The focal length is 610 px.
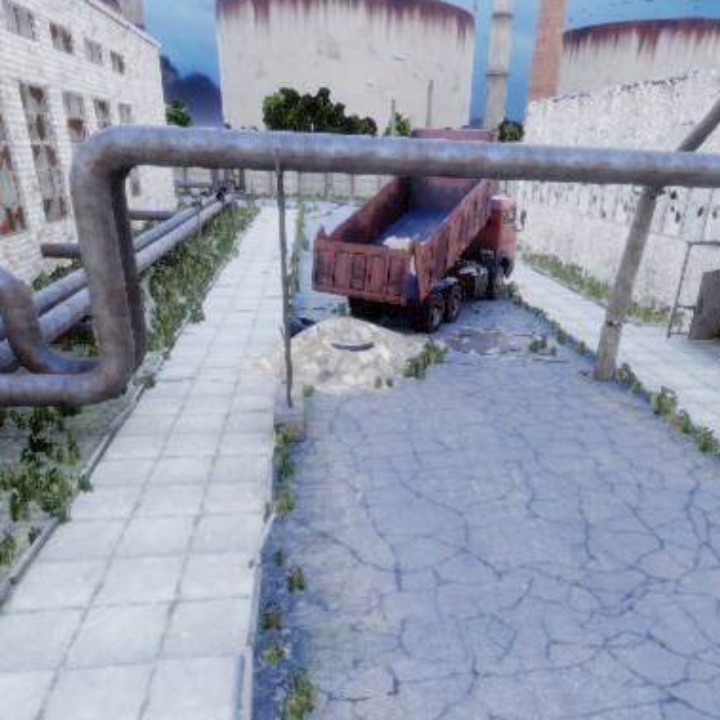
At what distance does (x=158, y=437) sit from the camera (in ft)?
39.5

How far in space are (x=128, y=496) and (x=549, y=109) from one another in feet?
105

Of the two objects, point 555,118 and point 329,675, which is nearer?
point 329,675

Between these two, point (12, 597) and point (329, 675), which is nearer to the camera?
point (329, 675)

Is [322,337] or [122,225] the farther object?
[322,337]

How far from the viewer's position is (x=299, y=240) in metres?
36.9

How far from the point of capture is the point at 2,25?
24.5 m

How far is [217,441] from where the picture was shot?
11.9 m

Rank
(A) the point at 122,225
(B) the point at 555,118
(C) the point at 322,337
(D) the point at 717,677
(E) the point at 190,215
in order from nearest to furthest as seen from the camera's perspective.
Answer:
(D) the point at 717,677, (A) the point at 122,225, (C) the point at 322,337, (B) the point at 555,118, (E) the point at 190,215

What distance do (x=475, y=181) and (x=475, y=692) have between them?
18.0 meters

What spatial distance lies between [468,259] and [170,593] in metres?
18.3

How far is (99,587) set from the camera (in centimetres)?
777

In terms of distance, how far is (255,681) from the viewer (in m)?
6.25

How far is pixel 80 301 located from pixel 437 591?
13.6m

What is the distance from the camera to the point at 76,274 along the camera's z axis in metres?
20.4

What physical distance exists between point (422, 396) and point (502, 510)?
201 inches

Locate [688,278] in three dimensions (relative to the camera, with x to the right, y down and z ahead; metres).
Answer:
(11.48, -2.76, 20.83)

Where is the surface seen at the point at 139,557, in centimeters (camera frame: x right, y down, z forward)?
(-302, 277, 838)

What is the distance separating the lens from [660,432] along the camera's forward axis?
1244 cm

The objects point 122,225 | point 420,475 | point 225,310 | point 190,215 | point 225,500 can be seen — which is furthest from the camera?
point 190,215

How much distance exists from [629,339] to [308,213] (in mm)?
37974

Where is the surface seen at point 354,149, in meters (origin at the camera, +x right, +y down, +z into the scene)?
(-0.03, -3.33, 10.50)

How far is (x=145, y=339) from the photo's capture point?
1236cm
